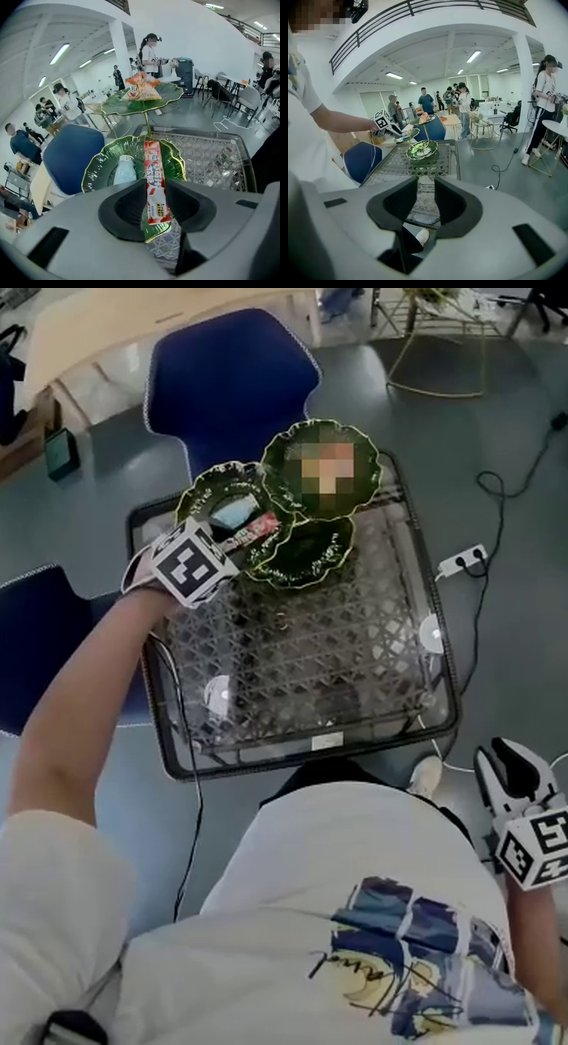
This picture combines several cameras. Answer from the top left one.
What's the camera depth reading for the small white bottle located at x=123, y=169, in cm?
14.6
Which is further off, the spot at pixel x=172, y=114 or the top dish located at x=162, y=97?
spot at pixel x=172, y=114
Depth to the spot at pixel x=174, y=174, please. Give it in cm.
13.1
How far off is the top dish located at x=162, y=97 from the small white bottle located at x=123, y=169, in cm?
15.1
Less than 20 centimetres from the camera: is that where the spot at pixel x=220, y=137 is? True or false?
false
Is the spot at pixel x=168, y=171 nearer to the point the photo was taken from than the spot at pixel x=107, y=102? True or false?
true
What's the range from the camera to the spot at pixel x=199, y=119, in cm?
128.9
